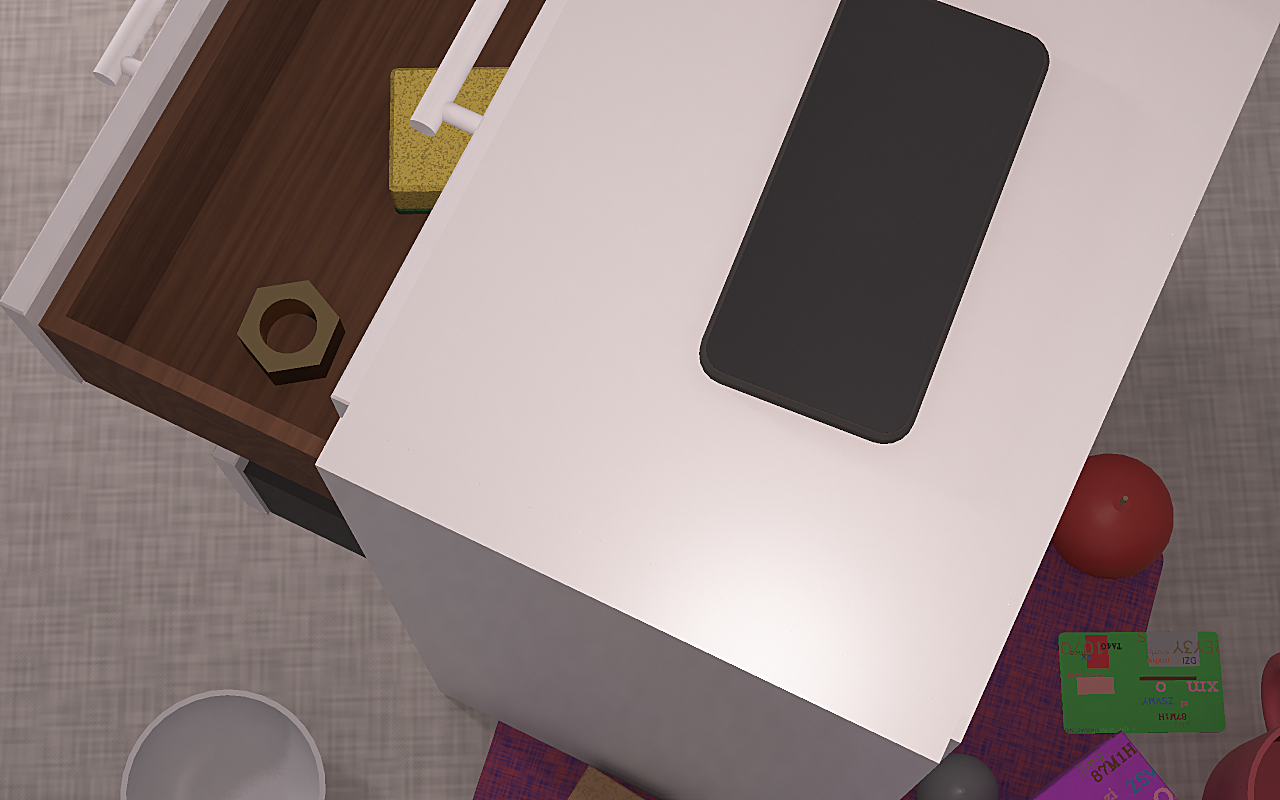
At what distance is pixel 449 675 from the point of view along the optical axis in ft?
3.618

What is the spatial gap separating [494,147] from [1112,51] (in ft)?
0.701

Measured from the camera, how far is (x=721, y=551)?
28.27 inches

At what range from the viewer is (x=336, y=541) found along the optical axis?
107.1cm

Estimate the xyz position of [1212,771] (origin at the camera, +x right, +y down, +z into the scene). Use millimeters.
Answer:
(303, 196, 1184)

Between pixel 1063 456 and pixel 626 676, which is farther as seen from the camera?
pixel 626 676

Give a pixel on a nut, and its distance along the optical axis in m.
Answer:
(280, 306), 0.971 m

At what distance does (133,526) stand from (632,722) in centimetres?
39.2

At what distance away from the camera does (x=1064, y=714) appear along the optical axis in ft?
3.908

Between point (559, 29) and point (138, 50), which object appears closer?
point (559, 29)

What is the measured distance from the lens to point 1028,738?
3.899ft

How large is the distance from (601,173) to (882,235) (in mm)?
97

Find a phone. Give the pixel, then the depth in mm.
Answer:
(875,214), 741 mm

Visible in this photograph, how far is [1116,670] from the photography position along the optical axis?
119.8 centimetres

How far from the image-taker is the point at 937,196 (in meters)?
0.743

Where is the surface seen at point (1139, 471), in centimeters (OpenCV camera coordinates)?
(26.1, 3.7, 117.2)

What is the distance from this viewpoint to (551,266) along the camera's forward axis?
0.745 m

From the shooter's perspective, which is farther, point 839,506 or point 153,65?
point 153,65

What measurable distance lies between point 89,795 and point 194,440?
0.199 metres
